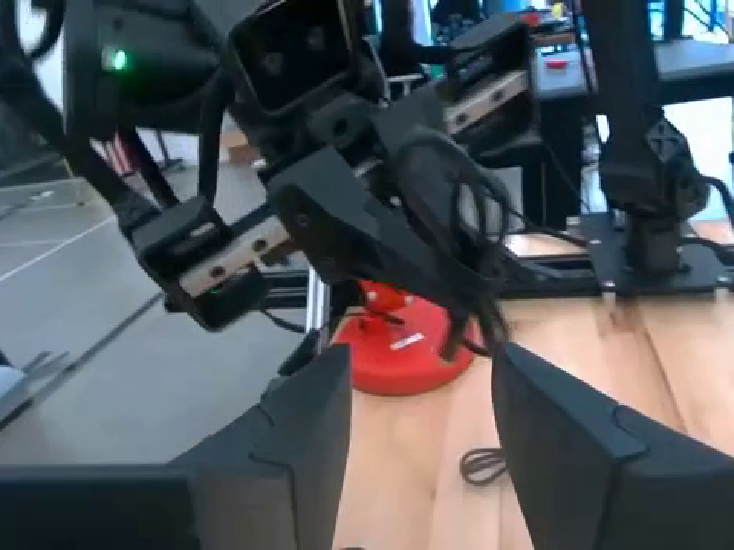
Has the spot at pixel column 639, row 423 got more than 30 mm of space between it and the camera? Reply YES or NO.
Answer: YES.
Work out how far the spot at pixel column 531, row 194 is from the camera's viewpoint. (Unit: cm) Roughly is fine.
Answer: About 108 cm.
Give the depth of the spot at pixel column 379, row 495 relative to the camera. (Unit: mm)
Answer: About 373 mm.
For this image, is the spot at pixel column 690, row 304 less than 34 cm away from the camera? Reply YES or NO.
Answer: NO.
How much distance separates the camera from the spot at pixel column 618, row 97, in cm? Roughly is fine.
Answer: About 44 cm.
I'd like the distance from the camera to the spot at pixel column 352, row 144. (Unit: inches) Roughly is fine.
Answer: About 8 in.
